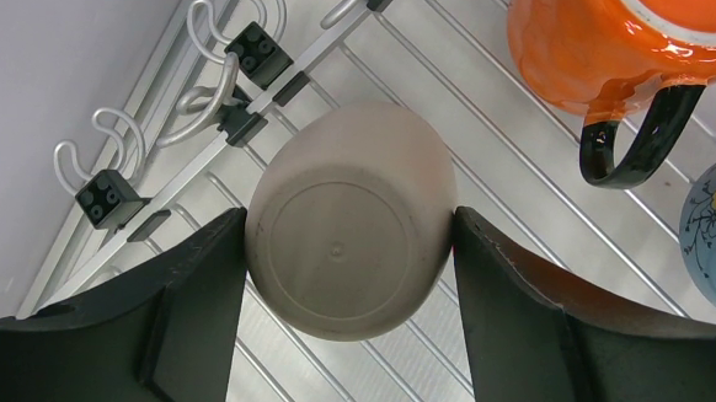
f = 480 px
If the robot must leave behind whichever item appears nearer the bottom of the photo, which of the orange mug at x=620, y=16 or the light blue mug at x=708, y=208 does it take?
the orange mug
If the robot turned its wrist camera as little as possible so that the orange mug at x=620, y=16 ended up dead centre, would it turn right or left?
right
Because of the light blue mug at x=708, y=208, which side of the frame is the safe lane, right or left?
left
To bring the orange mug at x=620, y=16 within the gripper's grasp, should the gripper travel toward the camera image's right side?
yes
